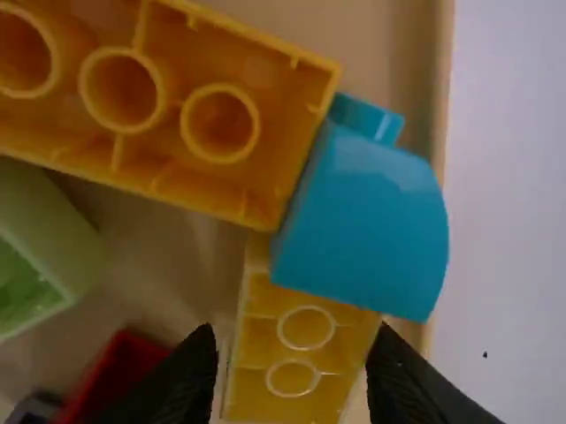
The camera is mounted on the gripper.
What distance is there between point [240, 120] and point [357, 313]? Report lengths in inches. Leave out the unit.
2
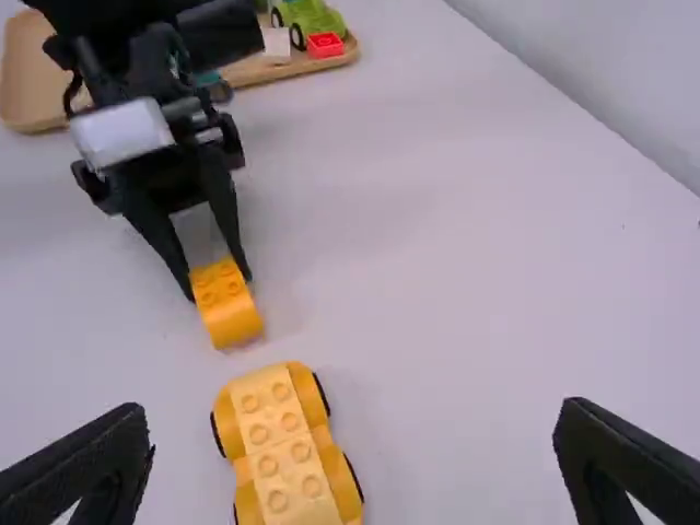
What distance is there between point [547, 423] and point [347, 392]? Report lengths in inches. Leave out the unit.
5
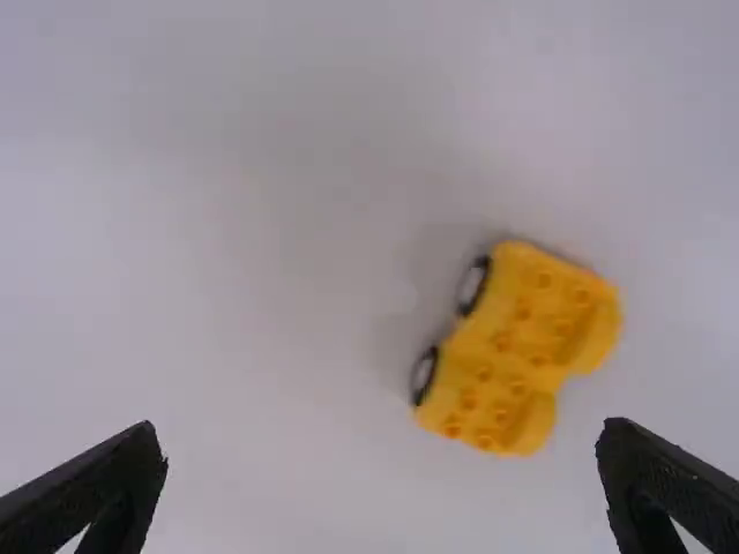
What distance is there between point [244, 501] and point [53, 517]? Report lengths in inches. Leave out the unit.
9
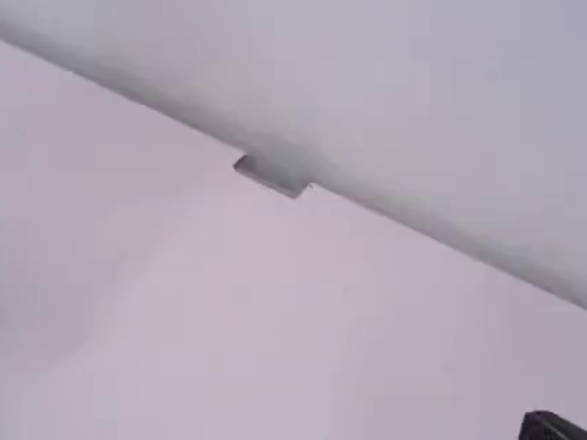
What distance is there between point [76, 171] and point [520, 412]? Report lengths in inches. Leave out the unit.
15
